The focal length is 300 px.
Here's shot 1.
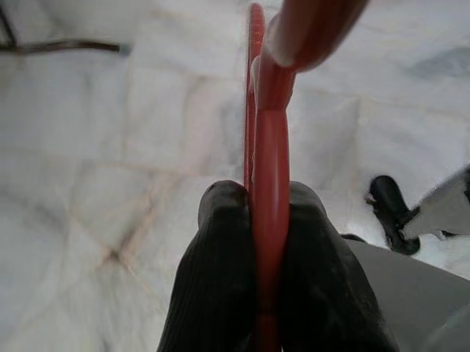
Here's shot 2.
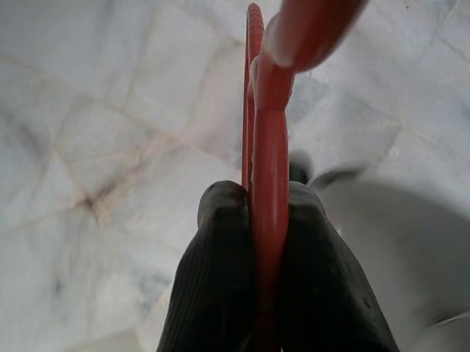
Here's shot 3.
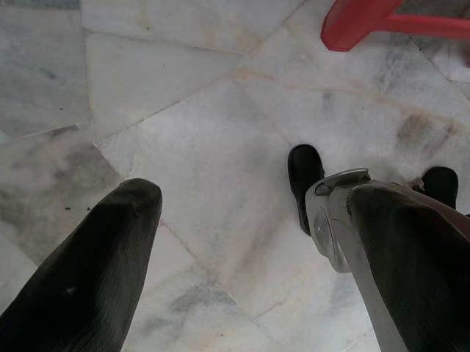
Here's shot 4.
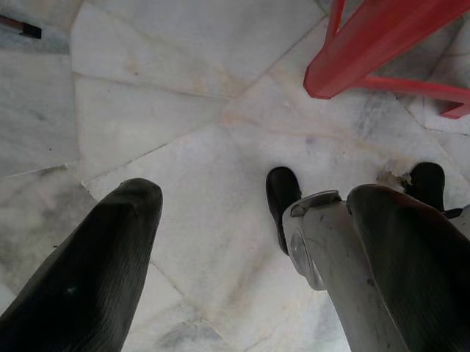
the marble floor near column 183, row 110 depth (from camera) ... 0.637 m.
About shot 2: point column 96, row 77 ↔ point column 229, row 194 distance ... 0.669 m.
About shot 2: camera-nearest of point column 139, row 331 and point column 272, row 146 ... Point column 272, row 146.
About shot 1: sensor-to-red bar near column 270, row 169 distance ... 0.066 m.
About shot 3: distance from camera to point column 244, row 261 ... 0.652 m.
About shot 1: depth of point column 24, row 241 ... 0.713 m.
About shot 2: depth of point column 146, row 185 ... 0.643 m.
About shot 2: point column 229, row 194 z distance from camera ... 0.075 m.
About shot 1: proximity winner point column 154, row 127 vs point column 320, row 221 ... Point column 320, row 221.
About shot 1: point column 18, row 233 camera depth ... 0.720 m.
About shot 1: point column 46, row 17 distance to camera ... 0.846 m.
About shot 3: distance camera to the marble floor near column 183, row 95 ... 0.626 m.
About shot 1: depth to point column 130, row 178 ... 0.706 m.
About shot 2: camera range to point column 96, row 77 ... 0.633 m.
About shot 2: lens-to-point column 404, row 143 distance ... 0.615 m.
